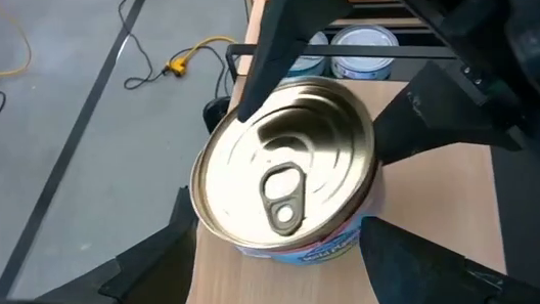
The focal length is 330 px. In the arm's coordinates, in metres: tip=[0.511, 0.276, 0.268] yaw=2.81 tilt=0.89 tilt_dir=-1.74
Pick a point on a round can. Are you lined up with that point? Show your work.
Round can: pixel (282, 190)
Going straight down, the gripper lands at: (287, 250)
Offset right in the image: about 0.000 m
Offset up in the image: about 0.025 m
Image right, in the arm's axes = (cos(yaw), sin(yaw)) = (cos(2.81), sin(2.81)) = (-0.946, 0.326)
Image up, in the arm's axes = (-sin(yaw), cos(yaw)) = (-0.326, -0.946)
Move = offset right * image right + offset up * image up = 0.000 * (-0.946, 0.326) + 0.025 * (-0.326, -0.946) = (-0.008, -0.024) m
Target = tip + move = (0.511, 0.276) + (-0.008, -0.024) = (0.503, 0.252) m
Distance to move = sqrt((-0.008)^2 + (-0.024)^2) = 0.025 m
Lined up (within 0.02 m)? 0.025 >= 0.02, so no
